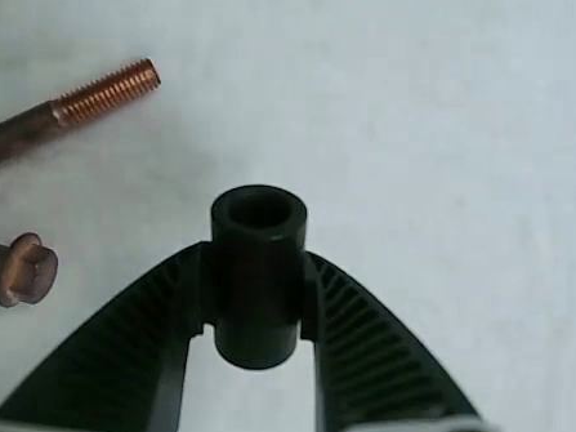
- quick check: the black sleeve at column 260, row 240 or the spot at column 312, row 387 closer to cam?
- It looks like the black sleeve at column 260, row 240 is nearer.
